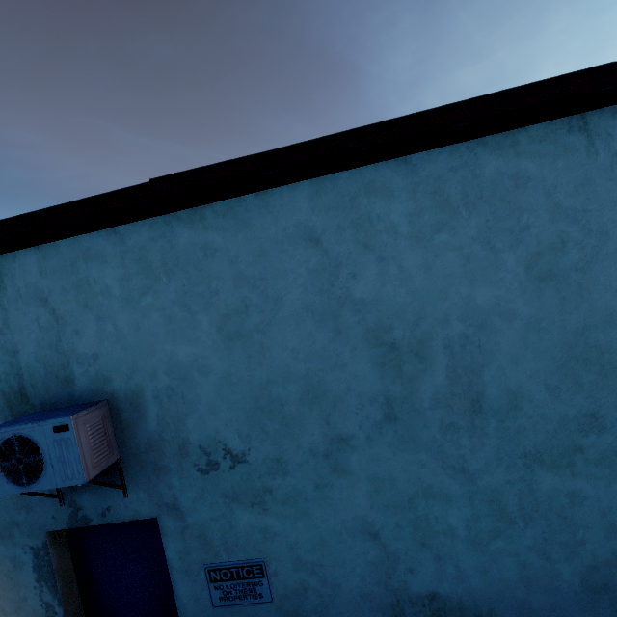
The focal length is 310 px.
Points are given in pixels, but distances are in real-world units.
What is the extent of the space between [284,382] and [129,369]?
1.40m

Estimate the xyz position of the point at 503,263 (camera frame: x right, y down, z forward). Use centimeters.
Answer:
(150, -34, 237)

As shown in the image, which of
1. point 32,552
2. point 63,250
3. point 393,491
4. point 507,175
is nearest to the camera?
point 507,175

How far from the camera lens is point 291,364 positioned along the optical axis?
2584mm

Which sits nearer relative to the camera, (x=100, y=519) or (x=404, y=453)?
(x=404, y=453)

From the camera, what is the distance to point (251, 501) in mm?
2684

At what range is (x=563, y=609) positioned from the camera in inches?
97.0

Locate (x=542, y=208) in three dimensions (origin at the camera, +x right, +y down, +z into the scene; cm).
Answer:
(176, -75, 232)

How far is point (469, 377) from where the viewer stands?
2443 millimetres

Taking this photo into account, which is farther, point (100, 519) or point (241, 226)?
point (100, 519)

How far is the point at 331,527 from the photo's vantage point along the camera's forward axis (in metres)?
2.62

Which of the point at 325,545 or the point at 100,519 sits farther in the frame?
the point at 100,519

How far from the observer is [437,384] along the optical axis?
2.47 meters

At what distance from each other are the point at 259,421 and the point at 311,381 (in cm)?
58

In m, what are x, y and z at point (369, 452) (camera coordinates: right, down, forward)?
(0.51, 1.19, 2.56)

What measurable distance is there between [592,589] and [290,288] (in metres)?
3.37

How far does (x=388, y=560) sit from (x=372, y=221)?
282 cm

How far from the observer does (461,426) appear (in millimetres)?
2471

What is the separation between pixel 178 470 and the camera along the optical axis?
2.74 m

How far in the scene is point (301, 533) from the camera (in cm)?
265

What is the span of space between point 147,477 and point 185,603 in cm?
121

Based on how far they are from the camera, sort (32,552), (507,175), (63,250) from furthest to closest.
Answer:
(32,552) → (63,250) → (507,175)

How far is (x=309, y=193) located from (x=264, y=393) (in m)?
1.71
